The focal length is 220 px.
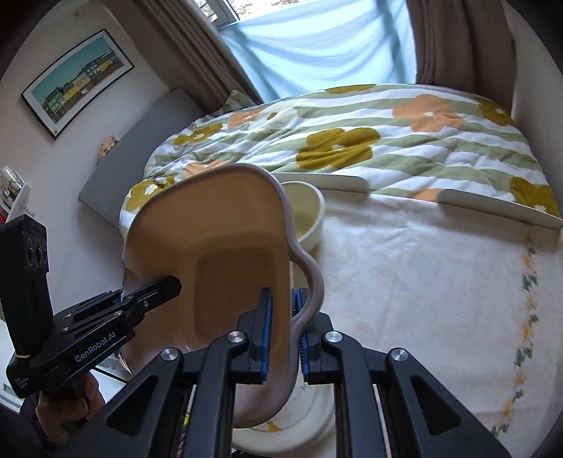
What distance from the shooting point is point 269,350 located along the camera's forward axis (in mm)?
79

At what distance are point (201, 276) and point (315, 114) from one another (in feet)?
2.916

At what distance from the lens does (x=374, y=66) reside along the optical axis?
0.858 meters

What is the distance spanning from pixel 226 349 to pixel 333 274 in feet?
0.685

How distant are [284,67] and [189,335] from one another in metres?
1.500

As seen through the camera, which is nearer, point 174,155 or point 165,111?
point 174,155

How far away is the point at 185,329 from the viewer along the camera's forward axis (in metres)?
0.166

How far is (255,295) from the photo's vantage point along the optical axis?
0.509ft

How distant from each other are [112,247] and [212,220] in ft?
4.289

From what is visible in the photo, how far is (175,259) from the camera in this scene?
0.176 m

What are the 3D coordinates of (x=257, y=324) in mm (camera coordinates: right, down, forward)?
(-11, 35, 86)

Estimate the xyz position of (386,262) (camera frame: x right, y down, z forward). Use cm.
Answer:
(12.5, 2.7, 23.9)

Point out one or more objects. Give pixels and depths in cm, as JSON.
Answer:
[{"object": "table", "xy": [422, 282], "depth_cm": 20.8}]

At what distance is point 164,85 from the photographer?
1.122m

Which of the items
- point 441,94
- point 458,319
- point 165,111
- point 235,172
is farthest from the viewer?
point 165,111

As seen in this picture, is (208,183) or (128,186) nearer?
(208,183)

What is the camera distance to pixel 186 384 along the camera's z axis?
0.062 m

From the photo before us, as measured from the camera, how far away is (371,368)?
0.207 feet
